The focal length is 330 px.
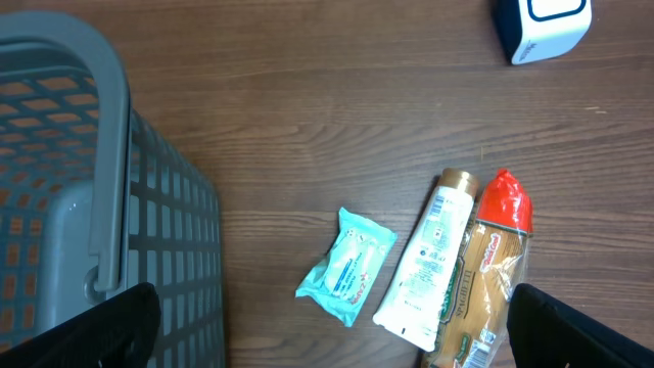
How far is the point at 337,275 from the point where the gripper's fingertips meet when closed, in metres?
0.314

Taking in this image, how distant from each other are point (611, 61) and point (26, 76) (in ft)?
2.188

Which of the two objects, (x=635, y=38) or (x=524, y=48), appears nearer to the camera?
(x=524, y=48)

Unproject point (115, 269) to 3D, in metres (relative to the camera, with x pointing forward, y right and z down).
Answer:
(0.165, -0.107, 0.042)

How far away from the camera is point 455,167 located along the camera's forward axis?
449mm

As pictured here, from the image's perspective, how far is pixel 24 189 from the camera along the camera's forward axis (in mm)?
382

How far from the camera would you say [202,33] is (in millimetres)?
519

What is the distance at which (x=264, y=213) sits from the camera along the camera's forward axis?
0.454m

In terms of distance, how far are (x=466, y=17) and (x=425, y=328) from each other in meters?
0.442

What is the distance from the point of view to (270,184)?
0.462 m

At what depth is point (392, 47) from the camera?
1.614ft

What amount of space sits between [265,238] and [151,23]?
397 mm

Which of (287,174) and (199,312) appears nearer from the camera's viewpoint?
(199,312)

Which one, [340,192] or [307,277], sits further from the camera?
[340,192]

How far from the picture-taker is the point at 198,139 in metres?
0.483

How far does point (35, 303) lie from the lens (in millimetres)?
405

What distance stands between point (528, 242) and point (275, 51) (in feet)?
1.417

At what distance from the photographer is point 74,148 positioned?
362 mm

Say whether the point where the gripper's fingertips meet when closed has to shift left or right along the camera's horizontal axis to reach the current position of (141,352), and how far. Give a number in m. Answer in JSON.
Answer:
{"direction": "left", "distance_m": 0.041}

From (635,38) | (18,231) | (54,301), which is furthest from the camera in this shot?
(635,38)

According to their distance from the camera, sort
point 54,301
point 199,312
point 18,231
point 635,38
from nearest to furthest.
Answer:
point 199,312
point 18,231
point 54,301
point 635,38

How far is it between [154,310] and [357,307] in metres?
0.357

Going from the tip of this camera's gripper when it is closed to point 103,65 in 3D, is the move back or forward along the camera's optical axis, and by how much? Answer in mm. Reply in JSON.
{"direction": "forward", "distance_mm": 99}

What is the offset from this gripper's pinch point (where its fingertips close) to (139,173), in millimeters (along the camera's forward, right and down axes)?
(134, -130, -42)

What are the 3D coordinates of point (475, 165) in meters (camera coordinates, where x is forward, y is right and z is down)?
(0.448, 0.199, -0.027)

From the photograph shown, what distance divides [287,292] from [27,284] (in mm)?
313

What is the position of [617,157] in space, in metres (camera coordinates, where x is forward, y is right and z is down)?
(0.437, 0.385, -0.036)
